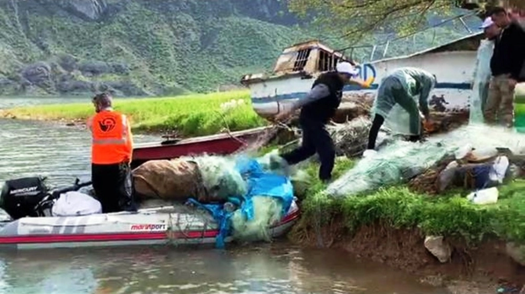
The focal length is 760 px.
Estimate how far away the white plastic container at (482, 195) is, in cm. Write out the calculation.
Edge pixels: (466, 198), (499, 193)
Real span ≈ 34.9 cm
Span in pixels = sqrt((499 - 466)^2 + (198 - 193)^2) = 33 px
Depth = focal length * real span / span in pixels = 760 * 34.9 / 33 = 803.8 cm
